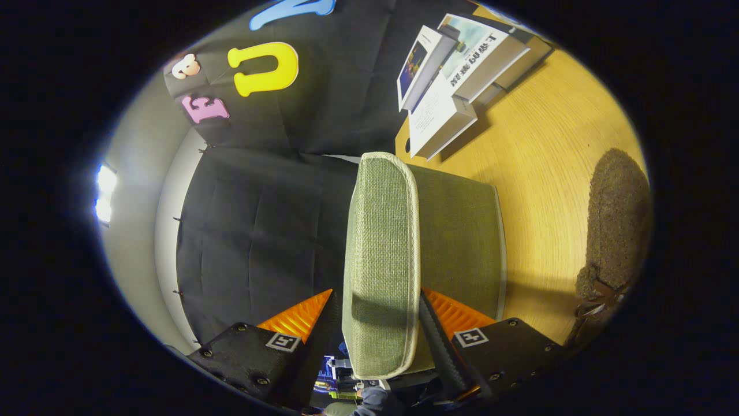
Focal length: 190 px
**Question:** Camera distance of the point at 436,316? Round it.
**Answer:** 9 centimeters or so.

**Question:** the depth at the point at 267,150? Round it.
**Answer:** Roughly 102 centimeters.

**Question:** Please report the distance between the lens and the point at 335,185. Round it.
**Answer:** It's about 103 centimeters away.

